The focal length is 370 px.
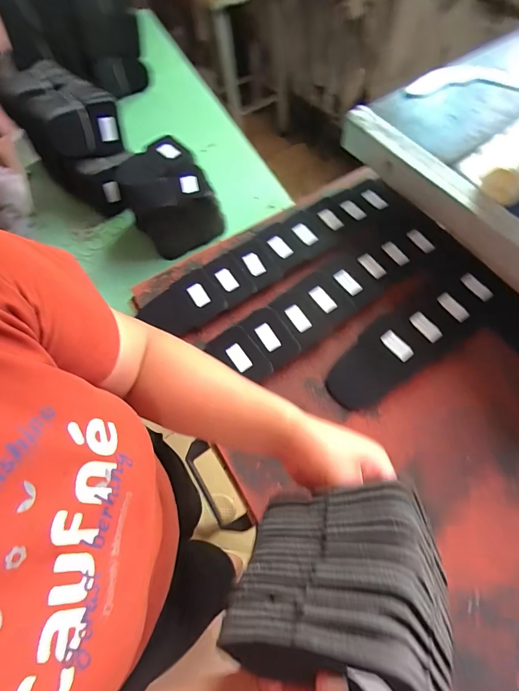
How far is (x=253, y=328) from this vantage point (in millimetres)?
557

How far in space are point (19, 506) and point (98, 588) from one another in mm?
80

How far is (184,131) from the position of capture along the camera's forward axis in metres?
1.087

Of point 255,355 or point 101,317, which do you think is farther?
point 255,355

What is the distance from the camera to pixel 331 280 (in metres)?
0.585

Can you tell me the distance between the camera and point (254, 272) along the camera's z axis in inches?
23.96

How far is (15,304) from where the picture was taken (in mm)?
233

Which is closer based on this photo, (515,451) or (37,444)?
(37,444)

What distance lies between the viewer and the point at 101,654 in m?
0.242

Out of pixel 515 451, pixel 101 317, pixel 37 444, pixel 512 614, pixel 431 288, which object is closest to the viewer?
pixel 37 444

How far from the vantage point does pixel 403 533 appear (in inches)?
9.59

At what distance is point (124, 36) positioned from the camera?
2.820 feet

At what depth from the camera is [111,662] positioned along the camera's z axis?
0.251 meters

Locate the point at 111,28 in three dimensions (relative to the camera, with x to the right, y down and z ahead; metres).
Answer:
(-0.330, -0.706, 0.827)

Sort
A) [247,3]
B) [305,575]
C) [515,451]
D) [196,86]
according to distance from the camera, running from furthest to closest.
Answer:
[247,3] → [196,86] → [515,451] → [305,575]

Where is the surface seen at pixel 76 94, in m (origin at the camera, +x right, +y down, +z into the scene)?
(-0.346, -0.475, 0.704)

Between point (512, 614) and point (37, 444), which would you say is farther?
point (512, 614)

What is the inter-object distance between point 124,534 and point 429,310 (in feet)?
1.602

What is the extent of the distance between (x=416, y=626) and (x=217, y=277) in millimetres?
503

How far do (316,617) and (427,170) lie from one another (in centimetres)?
55.0

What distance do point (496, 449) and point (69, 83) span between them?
975 mm

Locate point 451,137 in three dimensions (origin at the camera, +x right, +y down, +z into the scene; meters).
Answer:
(0.289, -0.314, 0.560)

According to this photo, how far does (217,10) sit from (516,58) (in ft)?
3.860
